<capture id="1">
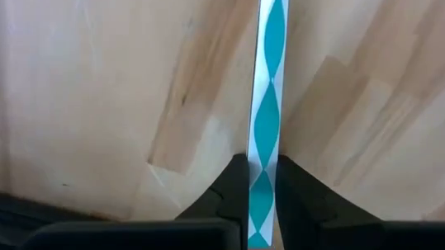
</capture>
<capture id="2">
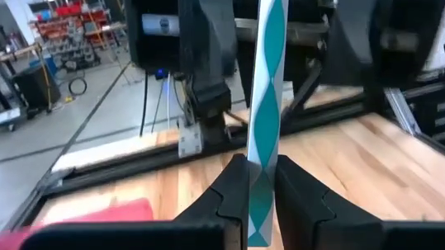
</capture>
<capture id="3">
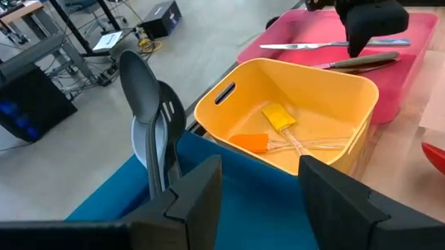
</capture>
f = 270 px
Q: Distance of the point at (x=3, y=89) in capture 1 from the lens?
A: 9.7 centimeters.
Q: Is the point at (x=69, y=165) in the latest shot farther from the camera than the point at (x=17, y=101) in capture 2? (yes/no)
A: No.
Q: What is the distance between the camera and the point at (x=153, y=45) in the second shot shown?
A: 17.0 centimeters.
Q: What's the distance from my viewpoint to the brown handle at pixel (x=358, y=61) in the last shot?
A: 42.5 centimeters.
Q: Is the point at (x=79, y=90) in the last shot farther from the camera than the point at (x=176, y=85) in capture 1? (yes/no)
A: Yes.
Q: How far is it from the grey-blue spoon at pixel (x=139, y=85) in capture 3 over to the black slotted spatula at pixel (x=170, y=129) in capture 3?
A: 6.8 centimeters.
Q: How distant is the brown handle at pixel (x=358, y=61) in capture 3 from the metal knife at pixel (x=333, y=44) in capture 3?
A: 5.3 centimeters.
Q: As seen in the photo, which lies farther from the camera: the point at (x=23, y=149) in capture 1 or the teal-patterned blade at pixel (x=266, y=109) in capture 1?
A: The point at (x=23, y=149) in capture 1.
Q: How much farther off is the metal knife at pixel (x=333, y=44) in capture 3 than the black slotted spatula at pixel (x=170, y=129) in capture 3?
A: 10.7 centimeters.
